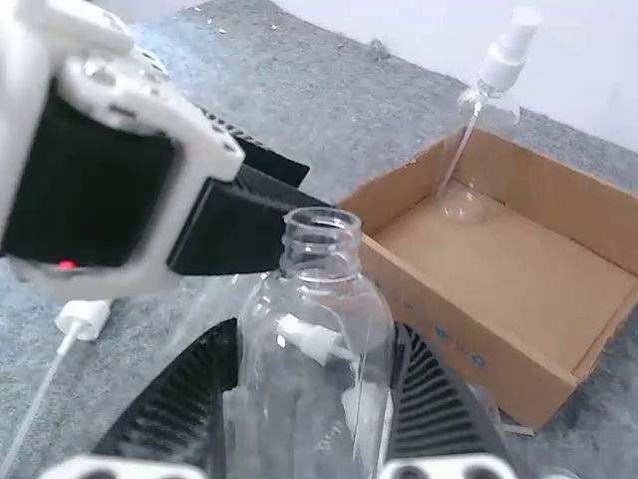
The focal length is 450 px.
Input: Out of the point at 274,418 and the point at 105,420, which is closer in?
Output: the point at 274,418
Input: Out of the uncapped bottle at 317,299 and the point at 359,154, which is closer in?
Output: the uncapped bottle at 317,299
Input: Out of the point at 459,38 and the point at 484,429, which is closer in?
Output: the point at 484,429
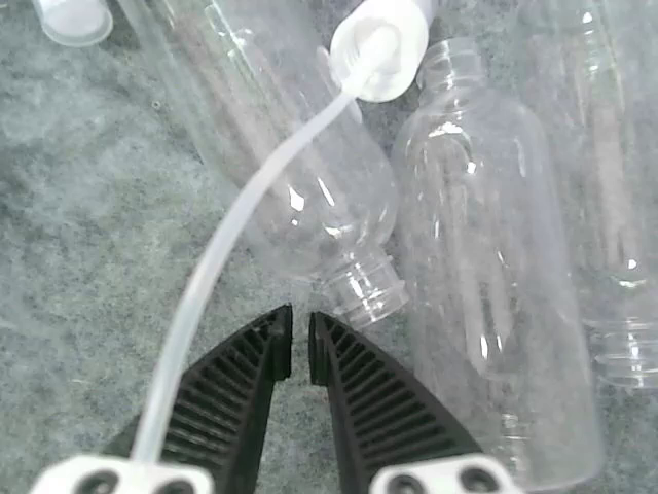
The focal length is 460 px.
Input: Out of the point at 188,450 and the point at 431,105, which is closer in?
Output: the point at 188,450
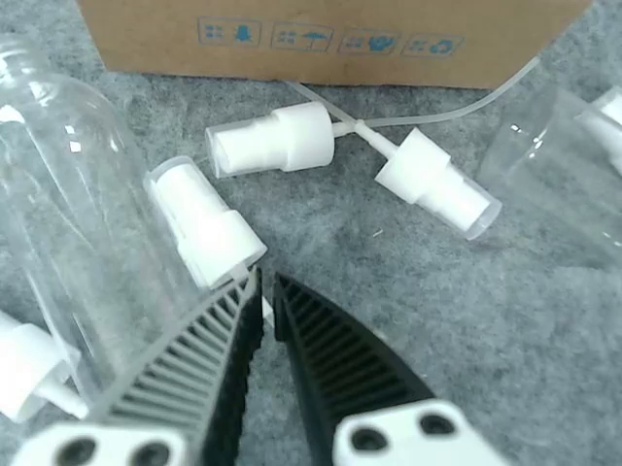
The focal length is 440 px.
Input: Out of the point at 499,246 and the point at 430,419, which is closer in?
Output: the point at 430,419
